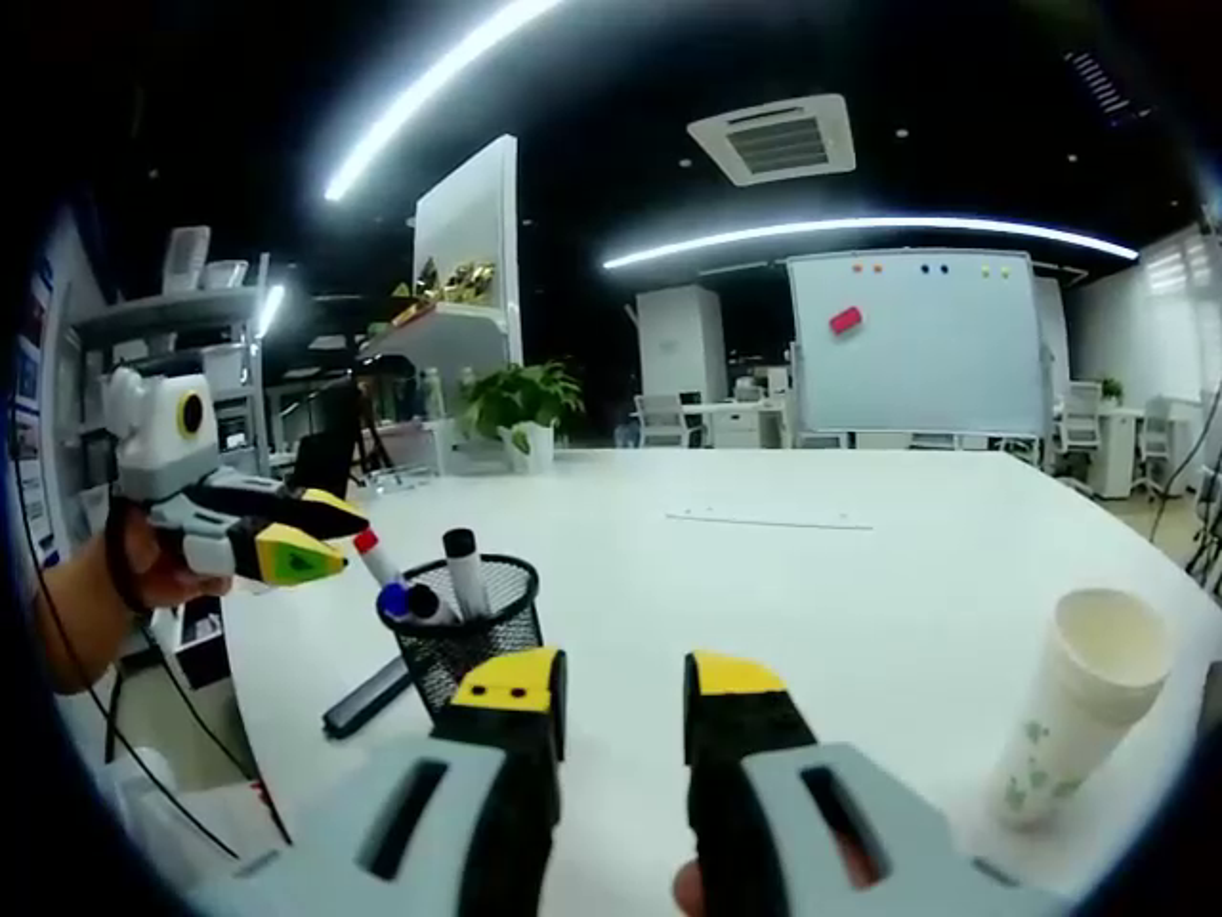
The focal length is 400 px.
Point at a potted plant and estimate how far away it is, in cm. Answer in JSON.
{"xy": [520, 405], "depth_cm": 100.9}
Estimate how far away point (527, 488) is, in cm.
88.8
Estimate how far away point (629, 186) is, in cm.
277.8
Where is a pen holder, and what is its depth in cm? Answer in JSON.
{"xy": [440, 650], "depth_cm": 14.7}
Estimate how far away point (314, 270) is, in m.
2.872
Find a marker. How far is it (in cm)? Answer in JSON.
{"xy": [464, 564], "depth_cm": 14.6}
